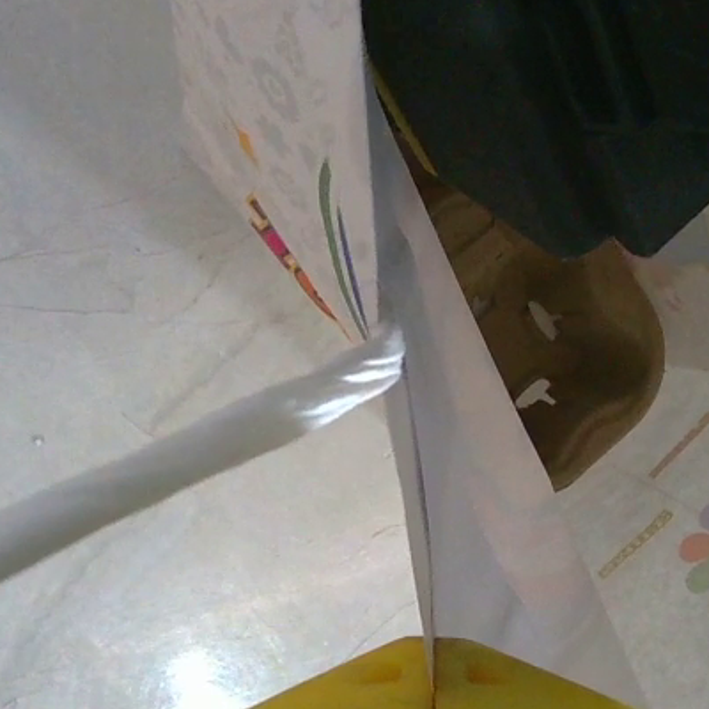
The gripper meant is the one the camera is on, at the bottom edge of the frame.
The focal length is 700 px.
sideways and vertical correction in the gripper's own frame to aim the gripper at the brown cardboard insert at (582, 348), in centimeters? Right by 6.6 cm and down by 3.4 cm
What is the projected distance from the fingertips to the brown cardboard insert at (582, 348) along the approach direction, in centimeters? 21.5 cm
